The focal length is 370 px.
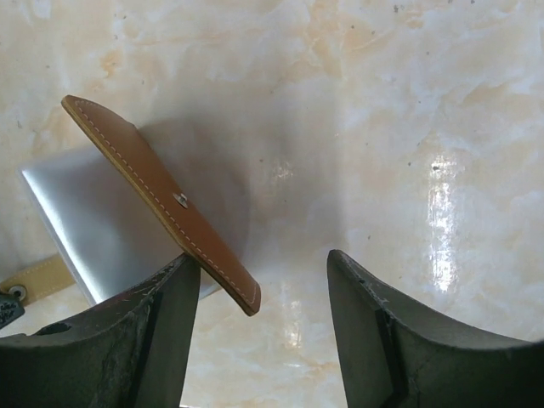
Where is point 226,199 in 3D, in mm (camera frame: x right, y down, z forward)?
(-25, -3, 206)

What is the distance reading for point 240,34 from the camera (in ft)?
0.643

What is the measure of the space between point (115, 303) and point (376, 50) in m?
0.166

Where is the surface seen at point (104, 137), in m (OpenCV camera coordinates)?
(-0.061, -0.024, 0.135)

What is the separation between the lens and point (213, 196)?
20.8cm

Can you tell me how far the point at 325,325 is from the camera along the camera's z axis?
0.203 m

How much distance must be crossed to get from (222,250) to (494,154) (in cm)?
14.0

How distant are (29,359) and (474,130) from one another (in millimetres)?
195

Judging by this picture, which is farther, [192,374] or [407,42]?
[192,374]

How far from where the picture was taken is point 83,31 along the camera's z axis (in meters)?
0.213

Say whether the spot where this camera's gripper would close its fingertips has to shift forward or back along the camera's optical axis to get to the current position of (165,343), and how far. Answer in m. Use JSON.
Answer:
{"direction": "back", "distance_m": 0.052}

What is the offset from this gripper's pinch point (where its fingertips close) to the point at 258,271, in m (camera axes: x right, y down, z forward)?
(-0.004, 0.016, 0.058)

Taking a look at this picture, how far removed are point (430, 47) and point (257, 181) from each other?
0.110 meters

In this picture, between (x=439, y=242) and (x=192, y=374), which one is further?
(x=192, y=374)

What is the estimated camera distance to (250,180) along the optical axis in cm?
20.3

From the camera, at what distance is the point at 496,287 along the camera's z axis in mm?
184

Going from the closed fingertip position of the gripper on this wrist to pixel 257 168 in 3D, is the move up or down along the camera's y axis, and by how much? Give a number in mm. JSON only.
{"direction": "up", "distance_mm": 41}

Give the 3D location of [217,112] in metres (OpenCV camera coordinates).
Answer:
(-0.030, -0.050, 0.203)

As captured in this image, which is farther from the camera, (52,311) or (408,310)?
(52,311)

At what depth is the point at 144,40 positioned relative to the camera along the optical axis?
0.677 ft

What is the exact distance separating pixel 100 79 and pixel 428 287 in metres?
0.217

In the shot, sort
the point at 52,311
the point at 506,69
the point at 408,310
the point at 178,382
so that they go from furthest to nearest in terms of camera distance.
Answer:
the point at 52,311 → the point at 506,69 → the point at 178,382 → the point at 408,310

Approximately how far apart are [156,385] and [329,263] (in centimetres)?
8.2

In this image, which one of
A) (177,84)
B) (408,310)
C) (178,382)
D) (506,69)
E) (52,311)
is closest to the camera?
(408,310)

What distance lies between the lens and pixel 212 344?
0.711 feet

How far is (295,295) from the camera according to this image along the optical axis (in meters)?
0.204

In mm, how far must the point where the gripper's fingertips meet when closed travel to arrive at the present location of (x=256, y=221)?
57
